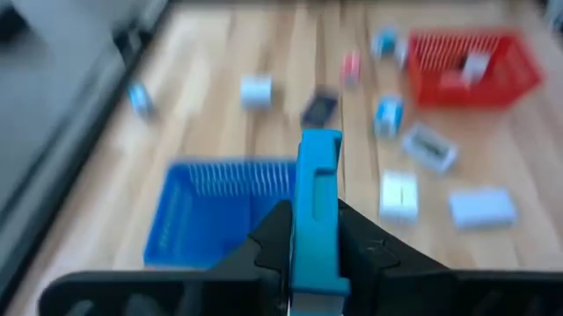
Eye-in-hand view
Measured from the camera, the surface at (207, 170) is 33 cm away.
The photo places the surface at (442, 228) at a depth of 32 cm.
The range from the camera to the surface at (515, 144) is 37 cm.
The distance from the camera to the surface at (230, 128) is 42 cm.
